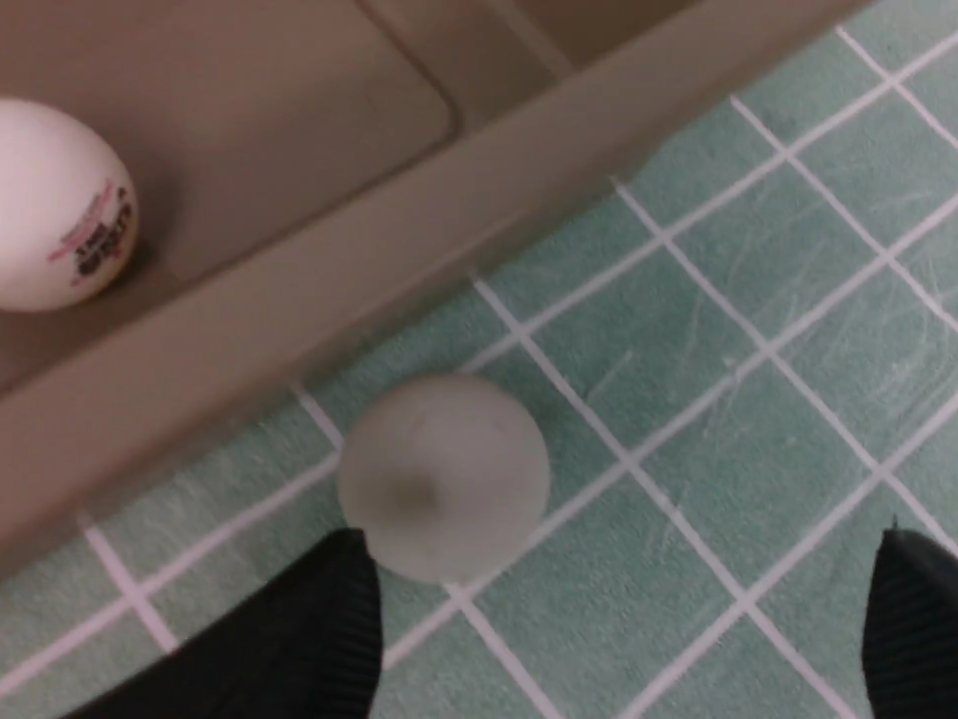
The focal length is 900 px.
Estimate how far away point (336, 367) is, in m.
0.199
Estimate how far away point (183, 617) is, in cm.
17.3
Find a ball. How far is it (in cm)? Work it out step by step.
Position in the image: (50, 196)
Opposite edges: (51, 108), (51, 310)
Size in pixels = 310 - 108 = 202 px
True size: about 4.0 cm
Distance = focal length * true size / size in pixels = 900 * 4.0 / 202 = 17.8 cm
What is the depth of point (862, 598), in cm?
20.6
